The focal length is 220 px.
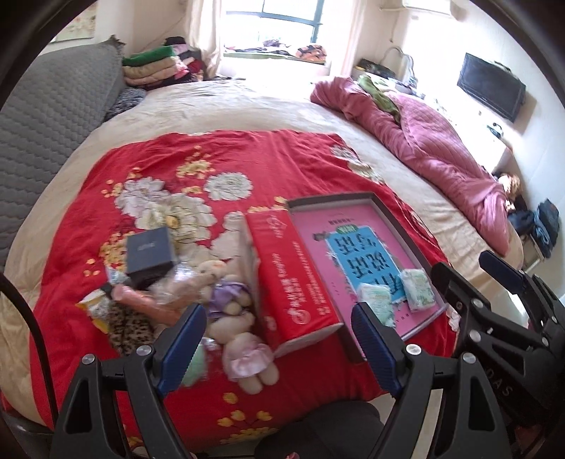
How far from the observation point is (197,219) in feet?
1.272

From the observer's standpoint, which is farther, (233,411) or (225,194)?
(225,194)

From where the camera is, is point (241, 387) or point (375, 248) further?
point (375, 248)

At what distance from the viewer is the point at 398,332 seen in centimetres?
28.7

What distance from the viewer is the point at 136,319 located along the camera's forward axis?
219 millimetres

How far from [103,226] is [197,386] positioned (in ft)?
1.208

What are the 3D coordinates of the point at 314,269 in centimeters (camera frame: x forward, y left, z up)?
(25.5, -4.0, -2.7)

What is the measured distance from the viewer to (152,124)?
0.669 m

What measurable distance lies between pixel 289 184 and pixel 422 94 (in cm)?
266.6

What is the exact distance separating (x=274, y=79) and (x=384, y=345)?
10.285ft

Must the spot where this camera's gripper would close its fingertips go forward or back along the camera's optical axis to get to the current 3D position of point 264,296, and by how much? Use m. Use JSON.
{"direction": "forward", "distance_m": 0.102}

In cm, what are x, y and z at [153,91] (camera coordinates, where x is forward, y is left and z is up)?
(108.5, 93.3, 114.1)

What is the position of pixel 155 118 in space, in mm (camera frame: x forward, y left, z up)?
(709, 547, 560)

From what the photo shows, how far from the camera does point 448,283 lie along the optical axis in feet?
0.349

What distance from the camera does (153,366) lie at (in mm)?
65

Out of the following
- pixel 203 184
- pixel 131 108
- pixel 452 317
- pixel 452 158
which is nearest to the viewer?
pixel 452 317

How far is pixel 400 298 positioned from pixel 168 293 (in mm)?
356

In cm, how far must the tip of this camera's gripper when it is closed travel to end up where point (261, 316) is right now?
12.8

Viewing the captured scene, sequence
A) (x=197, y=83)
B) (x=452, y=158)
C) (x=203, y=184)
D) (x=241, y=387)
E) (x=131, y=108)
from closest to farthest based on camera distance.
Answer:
(x=241, y=387)
(x=203, y=184)
(x=452, y=158)
(x=131, y=108)
(x=197, y=83)

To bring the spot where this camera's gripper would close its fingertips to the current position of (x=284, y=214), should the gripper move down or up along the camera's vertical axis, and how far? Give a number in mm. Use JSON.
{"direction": "up", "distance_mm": 79}

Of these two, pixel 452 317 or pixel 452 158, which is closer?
pixel 452 317

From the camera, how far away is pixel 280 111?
33.44 inches

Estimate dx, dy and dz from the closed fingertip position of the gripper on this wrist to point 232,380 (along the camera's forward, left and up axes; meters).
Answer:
(0.079, 0.054, -0.117)

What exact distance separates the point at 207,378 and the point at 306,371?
13.1 centimetres

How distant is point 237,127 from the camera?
2.223ft

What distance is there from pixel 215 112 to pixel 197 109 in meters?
0.114

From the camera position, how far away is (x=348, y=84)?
0.868m
